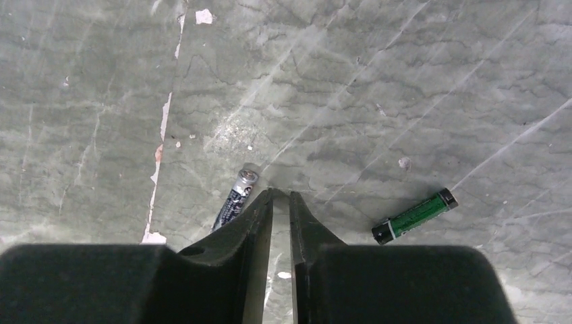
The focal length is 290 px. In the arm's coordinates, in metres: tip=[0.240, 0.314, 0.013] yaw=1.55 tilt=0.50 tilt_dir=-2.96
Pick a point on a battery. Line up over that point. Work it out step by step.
Battery: pixel (442, 202)
Spot straight below the gripper: (281, 193)
Offset right in the image: about 0.078 m
Offset up in the image: about 0.003 m
Image right, in the arm's axes = (cos(yaw), sin(yaw)) = (cos(1.55), sin(1.55)) = (0.021, 1.000)
Image up, in the arm's axes = (-sin(yaw), cos(yaw)) = (-1.000, 0.021)
Move = offset right * image right + offset up * image up = 0.078 * (0.021, 1.000) + 0.003 * (-1.000, 0.021) = (-0.001, 0.078) m
Target = tip + move = (0.240, 0.314) + (-0.001, 0.078) = (0.239, 0.392) m
Distance to move = sqrt((-0.001)^2 + 0.078^2) = 0.078 m
Lined up to begin with (within 0.02 m)? 0.078 >= 0.02, so no
